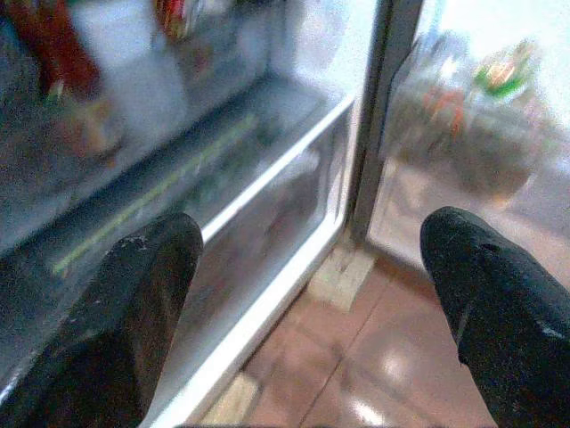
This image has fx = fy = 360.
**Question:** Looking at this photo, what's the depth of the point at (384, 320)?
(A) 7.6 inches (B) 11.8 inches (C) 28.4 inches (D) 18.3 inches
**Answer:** C

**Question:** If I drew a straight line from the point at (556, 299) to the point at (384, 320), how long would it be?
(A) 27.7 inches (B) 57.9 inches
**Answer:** A

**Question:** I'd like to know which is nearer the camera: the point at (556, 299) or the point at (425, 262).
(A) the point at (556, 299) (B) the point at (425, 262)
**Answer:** A

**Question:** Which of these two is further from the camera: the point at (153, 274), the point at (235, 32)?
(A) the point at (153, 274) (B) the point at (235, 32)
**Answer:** B

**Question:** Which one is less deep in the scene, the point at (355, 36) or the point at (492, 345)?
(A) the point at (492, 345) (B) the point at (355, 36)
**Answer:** A

